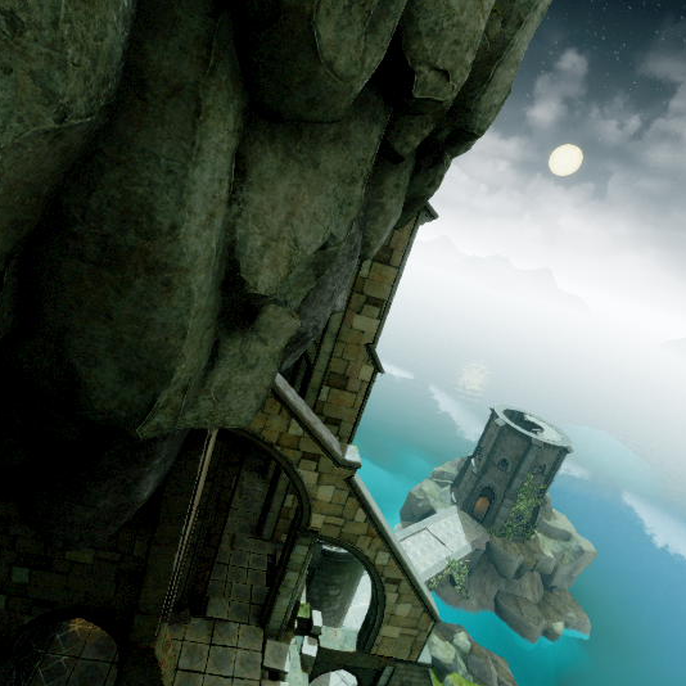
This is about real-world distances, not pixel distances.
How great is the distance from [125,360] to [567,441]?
41.6 metres

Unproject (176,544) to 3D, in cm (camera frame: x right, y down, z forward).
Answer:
(-346, 413, 846)

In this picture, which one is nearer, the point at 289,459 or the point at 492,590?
the point at 289,459

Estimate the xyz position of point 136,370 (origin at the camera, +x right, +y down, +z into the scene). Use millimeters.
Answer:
(-2617, 341, 5070)

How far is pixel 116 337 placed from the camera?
478 centimetres

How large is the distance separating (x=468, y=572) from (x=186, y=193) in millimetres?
41461

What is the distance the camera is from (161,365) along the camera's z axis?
4.99 m

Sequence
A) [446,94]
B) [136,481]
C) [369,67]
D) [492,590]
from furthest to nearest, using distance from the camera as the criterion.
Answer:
[492,590], [136,481], [446,94], [369,67]

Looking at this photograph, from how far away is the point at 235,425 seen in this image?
21.5ft

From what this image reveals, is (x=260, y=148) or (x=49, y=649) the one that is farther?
(x=49, y=649)

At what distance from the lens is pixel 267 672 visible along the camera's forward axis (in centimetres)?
1391

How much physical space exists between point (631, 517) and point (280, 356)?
302ft

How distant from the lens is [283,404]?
39.7 feet

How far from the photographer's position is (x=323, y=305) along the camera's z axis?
8.04 metres

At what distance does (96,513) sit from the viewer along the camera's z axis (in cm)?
713

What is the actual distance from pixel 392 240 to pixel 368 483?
42.8m

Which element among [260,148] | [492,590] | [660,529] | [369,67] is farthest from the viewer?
[660,529]

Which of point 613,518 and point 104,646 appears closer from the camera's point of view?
point 104,646

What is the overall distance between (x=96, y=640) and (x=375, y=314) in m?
14.2

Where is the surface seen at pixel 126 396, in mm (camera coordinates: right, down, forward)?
(-2827, 685, 5224)

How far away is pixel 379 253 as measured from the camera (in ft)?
50.3

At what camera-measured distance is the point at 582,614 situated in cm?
3945

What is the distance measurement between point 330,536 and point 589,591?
198 ft
